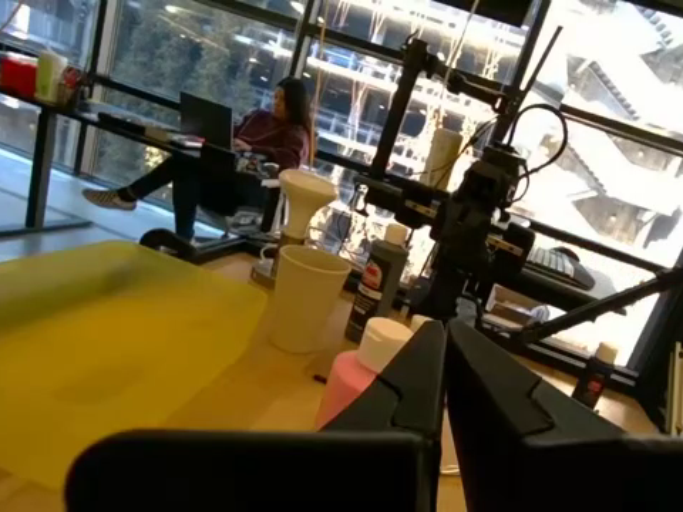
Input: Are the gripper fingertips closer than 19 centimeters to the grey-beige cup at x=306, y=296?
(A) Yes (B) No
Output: (B) No
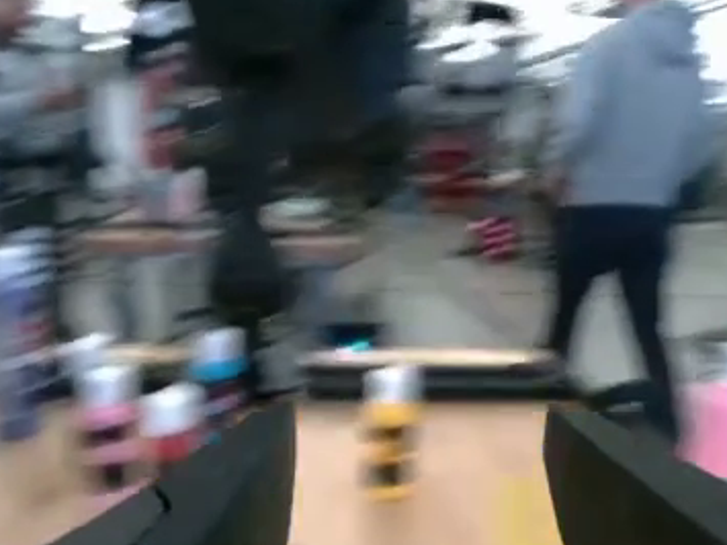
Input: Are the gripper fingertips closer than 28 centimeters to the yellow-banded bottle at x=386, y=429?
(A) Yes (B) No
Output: (B) No
